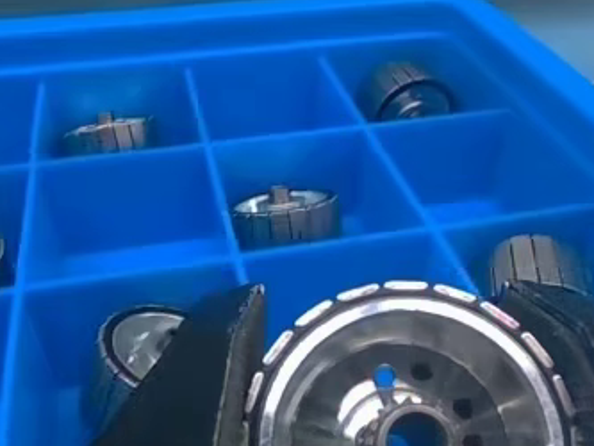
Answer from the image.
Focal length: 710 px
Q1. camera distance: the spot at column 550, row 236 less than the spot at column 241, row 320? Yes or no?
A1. no

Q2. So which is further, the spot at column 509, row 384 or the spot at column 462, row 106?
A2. spot at column 462, row 106

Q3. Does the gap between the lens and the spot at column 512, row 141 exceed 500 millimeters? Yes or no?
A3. no

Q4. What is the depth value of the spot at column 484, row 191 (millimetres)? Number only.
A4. 240

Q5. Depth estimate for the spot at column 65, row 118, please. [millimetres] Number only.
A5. 246

